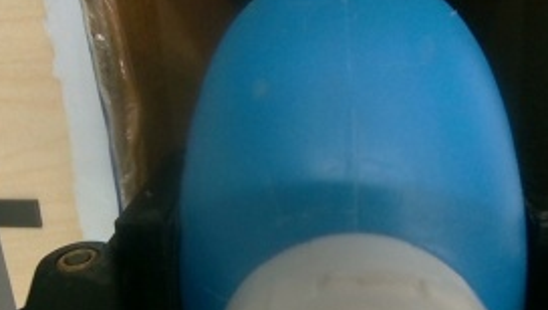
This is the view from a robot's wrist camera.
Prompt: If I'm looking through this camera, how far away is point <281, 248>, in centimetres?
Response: About 6.6 centimetres.

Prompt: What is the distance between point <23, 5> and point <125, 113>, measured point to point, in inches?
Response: About 9.1 inches.

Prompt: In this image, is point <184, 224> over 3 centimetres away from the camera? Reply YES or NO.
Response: YES.

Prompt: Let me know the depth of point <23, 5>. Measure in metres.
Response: About 0.270 metres.

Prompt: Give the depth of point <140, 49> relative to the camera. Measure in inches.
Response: About 4.0 inches.

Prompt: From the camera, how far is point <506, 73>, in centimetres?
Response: About 9.3 centimetres.

